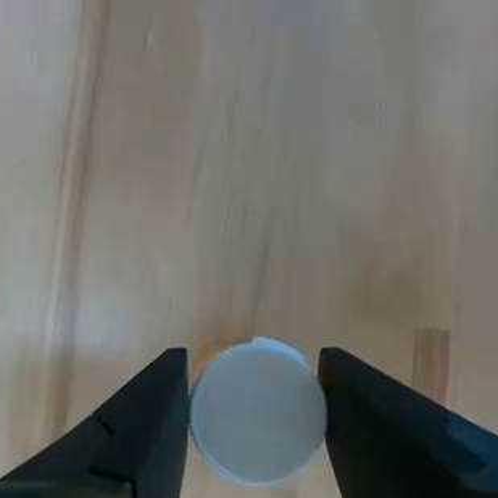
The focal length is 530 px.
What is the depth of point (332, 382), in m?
0.09
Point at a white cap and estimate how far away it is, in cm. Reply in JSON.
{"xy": [257, 400], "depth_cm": 10.0}
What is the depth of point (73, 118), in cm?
16.0
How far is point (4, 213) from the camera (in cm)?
15.6
